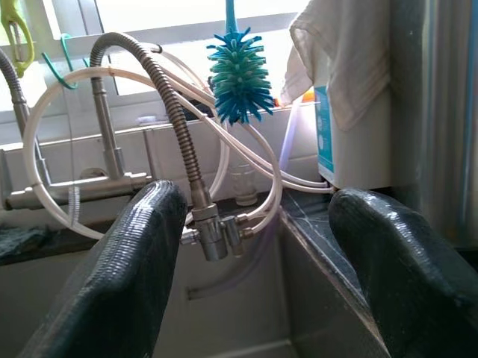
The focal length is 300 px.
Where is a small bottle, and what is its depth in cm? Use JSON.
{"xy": [243, 174], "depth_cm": 41.7}
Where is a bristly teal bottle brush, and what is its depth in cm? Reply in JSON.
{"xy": [241, 87], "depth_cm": 27.5}
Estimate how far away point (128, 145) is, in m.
0.391
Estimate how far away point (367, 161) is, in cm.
32.4
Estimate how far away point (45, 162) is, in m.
0.377
